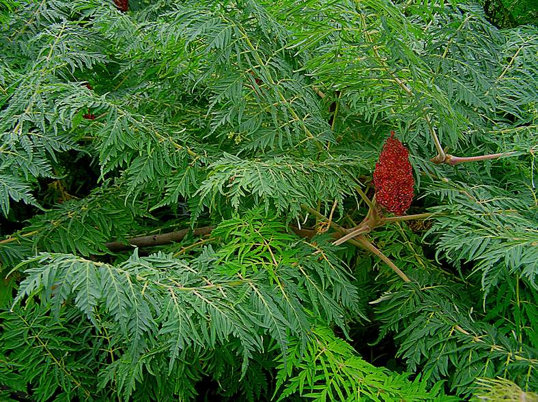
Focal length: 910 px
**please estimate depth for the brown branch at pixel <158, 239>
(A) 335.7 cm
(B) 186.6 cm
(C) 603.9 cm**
(B)

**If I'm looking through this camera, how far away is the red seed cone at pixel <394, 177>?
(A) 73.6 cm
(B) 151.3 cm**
(B)

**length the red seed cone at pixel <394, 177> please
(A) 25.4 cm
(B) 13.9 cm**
(B)

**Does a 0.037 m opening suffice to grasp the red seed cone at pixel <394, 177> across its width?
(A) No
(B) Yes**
(A)

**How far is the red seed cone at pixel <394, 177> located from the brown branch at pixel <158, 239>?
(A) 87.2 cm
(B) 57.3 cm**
(B)

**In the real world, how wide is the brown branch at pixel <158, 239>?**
2.0 cm

